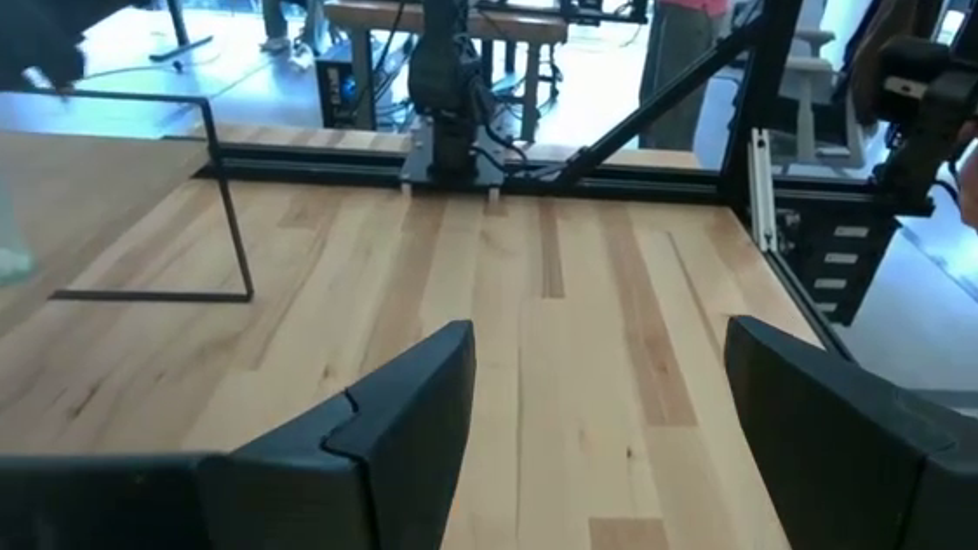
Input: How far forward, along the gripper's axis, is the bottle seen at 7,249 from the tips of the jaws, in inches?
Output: 5.9 inches.
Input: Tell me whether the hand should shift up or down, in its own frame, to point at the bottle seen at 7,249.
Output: Down.
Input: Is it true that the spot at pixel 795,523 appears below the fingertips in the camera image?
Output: Yes.
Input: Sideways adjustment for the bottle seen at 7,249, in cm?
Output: Left 26.7 centimeters.
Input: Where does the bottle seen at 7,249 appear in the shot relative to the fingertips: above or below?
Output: Above.
